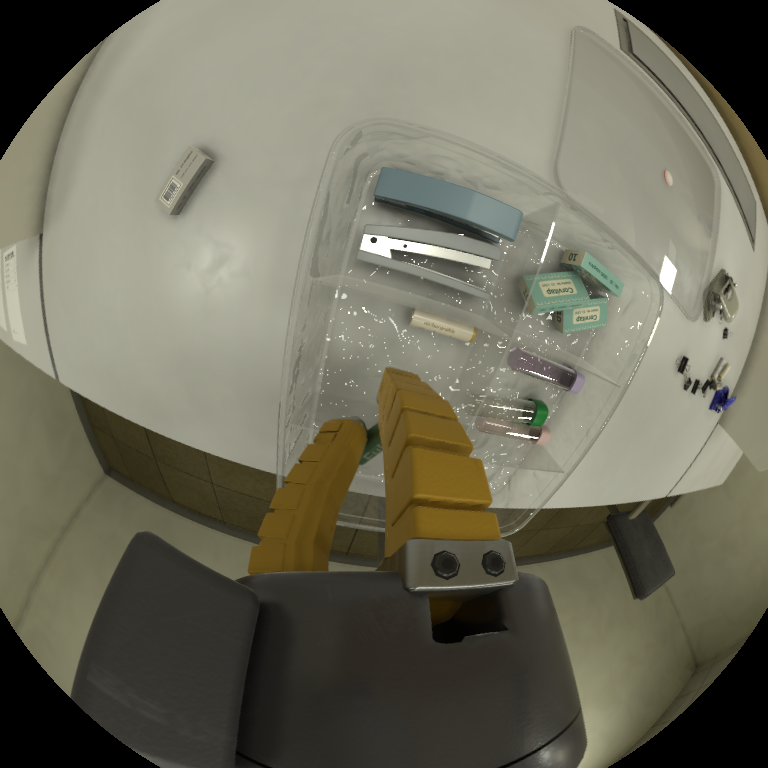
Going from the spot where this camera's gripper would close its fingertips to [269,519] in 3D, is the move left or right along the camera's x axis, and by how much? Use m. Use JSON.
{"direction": "left", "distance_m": 0.044}

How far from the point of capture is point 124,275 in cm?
16.1

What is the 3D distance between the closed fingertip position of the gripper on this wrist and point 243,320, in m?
0.14

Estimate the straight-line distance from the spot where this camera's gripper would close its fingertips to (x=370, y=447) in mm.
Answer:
15

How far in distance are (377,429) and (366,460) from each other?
2.1cm

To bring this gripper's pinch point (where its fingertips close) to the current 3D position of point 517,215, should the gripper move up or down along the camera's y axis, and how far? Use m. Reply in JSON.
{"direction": "up", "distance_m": 0.120}

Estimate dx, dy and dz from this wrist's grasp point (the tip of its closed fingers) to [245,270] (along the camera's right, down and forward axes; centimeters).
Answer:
(-10.6, -10.8, 3.4)

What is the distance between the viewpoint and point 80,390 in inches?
8.74

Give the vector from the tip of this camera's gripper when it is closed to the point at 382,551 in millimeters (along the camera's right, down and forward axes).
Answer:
(-4, 434, 491)

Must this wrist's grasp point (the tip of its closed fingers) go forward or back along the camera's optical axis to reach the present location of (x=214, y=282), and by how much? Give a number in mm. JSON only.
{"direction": "forward", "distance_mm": 36}

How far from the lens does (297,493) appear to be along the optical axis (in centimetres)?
9.7

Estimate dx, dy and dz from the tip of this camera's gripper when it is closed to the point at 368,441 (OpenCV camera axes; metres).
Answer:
(-0.008, 0.010, 0.000)

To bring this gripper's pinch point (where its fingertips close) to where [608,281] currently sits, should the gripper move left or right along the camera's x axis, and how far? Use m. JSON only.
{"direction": "right", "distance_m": 0.175}

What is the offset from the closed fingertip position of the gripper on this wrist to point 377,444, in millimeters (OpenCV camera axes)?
(-3, 11, -1)

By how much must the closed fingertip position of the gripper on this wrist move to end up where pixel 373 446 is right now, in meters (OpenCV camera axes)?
(-0.006, 0.012, -0.001)

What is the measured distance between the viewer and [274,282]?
0.18 metres

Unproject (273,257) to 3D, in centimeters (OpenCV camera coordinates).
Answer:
(-8.1, -9.3, 17.1)

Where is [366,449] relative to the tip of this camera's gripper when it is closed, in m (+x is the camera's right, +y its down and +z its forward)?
(-0.009, 0.014, 0.001)
